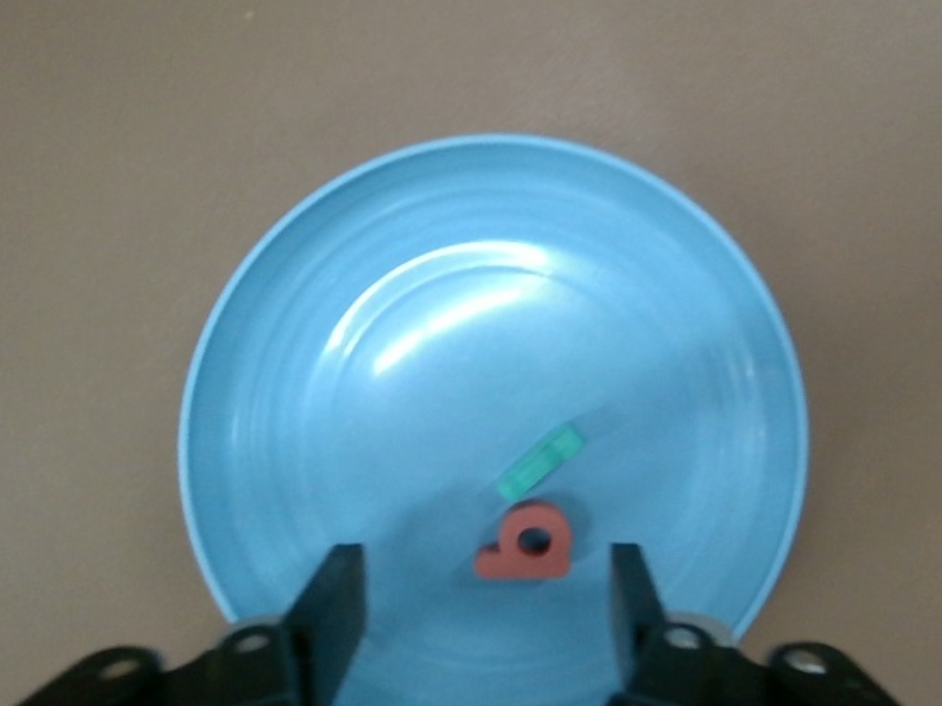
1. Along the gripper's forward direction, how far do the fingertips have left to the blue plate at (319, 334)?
about 0.063 m
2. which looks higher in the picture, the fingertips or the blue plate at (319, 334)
the blue plate at (319, 334)
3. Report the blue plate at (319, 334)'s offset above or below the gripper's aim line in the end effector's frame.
0.054 m up
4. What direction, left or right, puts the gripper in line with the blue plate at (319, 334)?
left
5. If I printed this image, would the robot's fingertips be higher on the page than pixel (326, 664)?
yes
